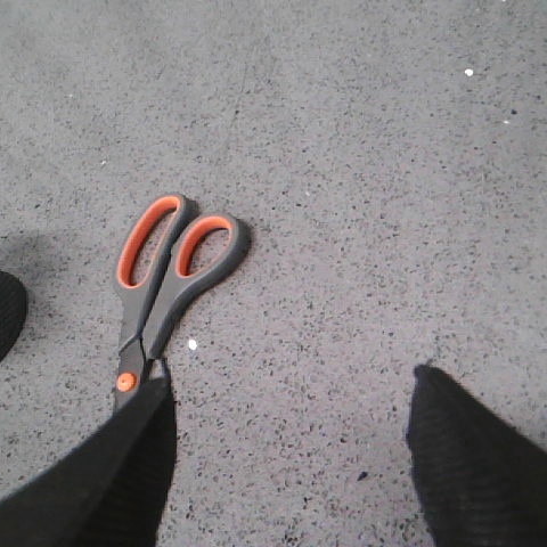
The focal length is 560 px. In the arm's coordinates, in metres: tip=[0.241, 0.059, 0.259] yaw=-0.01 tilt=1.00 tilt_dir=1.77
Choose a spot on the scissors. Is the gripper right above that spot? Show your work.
Scissors: at (156, 301)
Where the gripper would land: (410, 527)
Offset right in the picture ≈ -0.121 m
Offset up in the picture ≈ 0.120 m
Picture right, in the arm's axes = (cos(yaw), sin(yaw)) = (cos(-0.01), sin(-0.01)) = (1.000, -0.010)
Picture up, in the arm's axes = (-sin(yaw), cos(yaw)) = (0.010, 1.000)
Move = offset right × picture right + offset up × picture up = -0.121 × (1.000, -0.010) + 0.120 × (0.010, 1.000) = (-0.120, 0.121) m
New position = tip + move = (0.241, 0.059) + (-0.120, 0.121) = (0.121, 0.180) m
Distance to move = √((-0.120)² + 0.121²) = 0.170 m
Lined up (within 0.02 m)? 0.170 ≥ 0.02, so no
